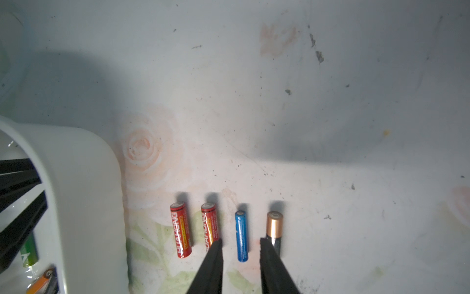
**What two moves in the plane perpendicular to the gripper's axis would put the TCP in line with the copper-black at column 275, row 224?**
3.3 cm to the right, 2.7 cm down.

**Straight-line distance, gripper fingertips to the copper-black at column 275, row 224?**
5.7 cm.

